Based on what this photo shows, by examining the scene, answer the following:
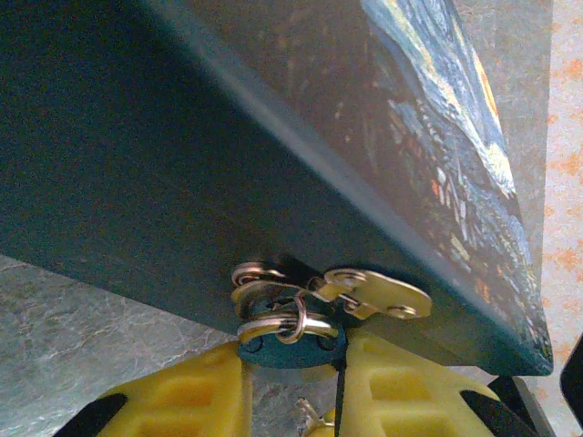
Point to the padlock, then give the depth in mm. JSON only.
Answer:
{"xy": [273, 350], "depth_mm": 77}

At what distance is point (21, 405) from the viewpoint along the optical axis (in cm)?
10.8

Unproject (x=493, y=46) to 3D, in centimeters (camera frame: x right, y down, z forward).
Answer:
(20.7, -17.3, 35.6)

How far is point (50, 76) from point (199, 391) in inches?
2.38

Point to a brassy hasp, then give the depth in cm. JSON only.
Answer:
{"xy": [378, 296], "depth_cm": 6.3}

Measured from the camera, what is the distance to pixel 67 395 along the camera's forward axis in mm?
116

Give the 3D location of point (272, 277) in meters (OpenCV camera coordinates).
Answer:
(-0.003, 0.011, 0.066)

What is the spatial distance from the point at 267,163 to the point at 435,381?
53mm

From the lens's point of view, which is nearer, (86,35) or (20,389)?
(86,35)

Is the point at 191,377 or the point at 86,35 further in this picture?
the point at 191,377

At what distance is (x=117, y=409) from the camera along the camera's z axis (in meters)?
0.060

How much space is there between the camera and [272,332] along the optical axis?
7.2 centimetres

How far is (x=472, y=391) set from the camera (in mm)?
62

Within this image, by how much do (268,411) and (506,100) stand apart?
0.397 metres

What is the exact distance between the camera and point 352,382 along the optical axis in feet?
0.218

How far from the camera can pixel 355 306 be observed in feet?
0.227

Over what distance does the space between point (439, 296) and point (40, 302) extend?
4.52 inches

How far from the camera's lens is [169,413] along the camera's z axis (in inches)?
2.31
